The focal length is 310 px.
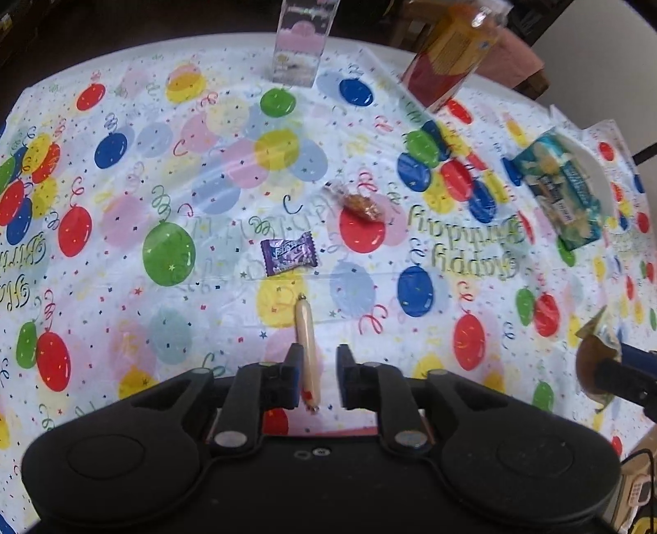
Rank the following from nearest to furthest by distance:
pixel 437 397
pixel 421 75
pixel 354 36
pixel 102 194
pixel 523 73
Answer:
pixel 437 397 → pixel 102 194 → pixel 421 75 → pixel 523 73 → pixel 354 36

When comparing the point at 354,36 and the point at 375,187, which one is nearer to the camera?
the point at 375,187

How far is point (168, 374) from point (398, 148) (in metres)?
0.30

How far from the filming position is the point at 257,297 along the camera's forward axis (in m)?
0.23

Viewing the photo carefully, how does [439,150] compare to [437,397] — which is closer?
[437,397]

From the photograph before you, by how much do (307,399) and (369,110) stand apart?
303mm

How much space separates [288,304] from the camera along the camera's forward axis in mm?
236

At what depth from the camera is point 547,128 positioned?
41.6 centimetres

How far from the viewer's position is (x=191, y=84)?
10.50 inches

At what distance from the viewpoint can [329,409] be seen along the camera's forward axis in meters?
0.22

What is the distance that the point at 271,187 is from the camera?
0.26 meters

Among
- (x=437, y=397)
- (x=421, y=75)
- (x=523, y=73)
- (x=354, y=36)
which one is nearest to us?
(x=437, y=397)

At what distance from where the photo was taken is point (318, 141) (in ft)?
0.92

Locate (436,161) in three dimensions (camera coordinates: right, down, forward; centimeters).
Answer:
(12.8, -13.3, 31.0)

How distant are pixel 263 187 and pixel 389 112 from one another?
0.600 ft

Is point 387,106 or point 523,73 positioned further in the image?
point 523,73

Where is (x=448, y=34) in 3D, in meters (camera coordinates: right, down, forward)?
(0.132, -0.258, 0.224)

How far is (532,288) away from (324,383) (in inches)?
10.14

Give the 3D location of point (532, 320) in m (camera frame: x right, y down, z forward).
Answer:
(0.239, 0.046, 0.288)

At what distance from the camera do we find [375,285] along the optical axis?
257mm

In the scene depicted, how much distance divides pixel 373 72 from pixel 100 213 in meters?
0.34

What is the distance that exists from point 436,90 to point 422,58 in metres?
0.04

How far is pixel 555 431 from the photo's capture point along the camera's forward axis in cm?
4.9
